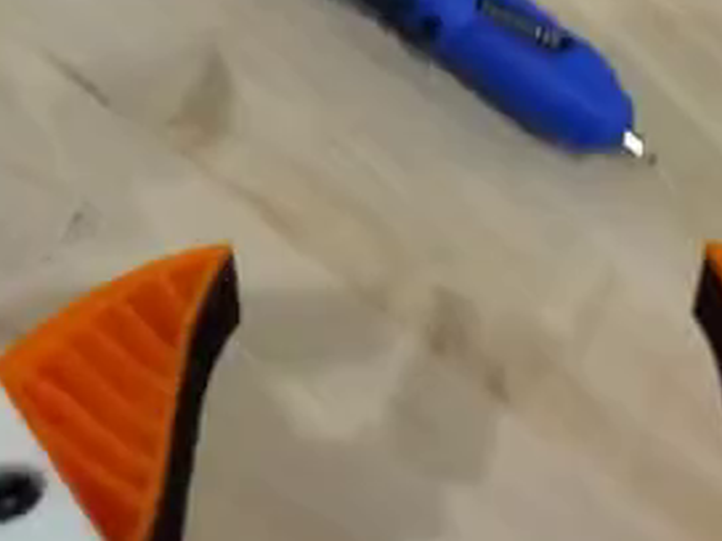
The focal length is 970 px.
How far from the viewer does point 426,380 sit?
1.414 ft

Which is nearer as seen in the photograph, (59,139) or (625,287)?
(59,139)

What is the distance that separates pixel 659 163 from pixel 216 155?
0.727ft

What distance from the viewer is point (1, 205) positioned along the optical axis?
0.38 metres

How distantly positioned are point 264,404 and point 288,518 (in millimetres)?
48

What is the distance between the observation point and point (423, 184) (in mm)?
435

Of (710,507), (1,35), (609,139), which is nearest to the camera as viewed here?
(1,35)

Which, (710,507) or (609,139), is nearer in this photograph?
(609,139)

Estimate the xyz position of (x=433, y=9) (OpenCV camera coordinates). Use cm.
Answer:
(3.0, -10.8, 39.7)

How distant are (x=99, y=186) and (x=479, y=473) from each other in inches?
8.07

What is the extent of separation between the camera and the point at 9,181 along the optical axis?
0.38 metres

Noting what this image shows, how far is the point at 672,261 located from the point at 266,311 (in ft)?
0.68

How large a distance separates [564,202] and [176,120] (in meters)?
0.18

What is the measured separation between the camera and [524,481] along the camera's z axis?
44.5cm

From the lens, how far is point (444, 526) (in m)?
0.43

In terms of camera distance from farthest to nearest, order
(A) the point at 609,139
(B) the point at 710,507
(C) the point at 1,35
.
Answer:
1. (B) the point at 710,507
2. (A) the point at 609,139
3. (C) the point at 1,35

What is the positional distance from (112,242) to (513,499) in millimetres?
210

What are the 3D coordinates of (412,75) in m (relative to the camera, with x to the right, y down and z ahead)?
(0.024, -0.088, 0.434)

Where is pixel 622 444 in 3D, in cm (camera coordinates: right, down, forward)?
(12.6, 8.4, 46.3)

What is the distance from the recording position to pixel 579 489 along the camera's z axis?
45.4 cm

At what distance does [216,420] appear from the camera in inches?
15.78

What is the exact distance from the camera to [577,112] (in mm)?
415
